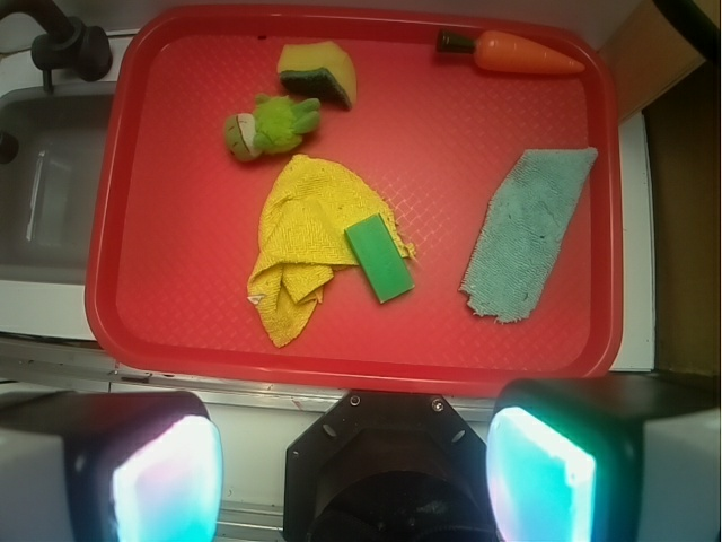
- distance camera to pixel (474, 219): 28.7 cm
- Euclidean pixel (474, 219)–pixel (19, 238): 39.5 cm
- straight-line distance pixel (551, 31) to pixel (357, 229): 23.4 cm
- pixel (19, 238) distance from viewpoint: 31.3 cm
